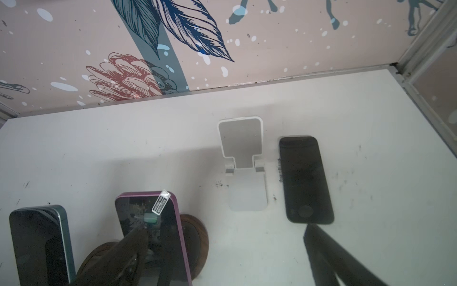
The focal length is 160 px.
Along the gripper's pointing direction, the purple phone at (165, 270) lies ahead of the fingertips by 48 mm.
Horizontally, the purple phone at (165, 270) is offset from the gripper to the left.
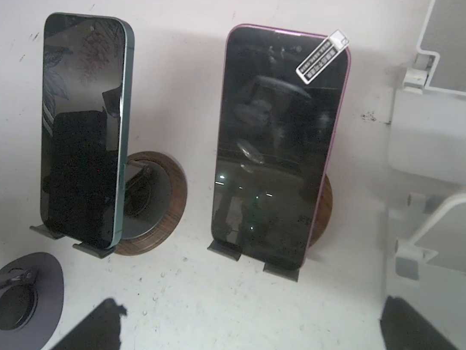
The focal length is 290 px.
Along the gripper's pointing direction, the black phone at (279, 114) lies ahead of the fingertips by 98 mm.
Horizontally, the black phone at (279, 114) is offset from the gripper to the right.
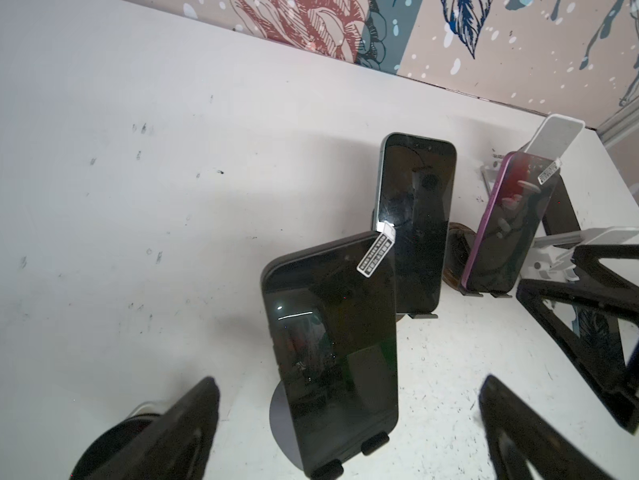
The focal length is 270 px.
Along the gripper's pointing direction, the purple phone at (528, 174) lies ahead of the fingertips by 205 mm.
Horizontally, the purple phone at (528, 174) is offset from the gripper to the right.
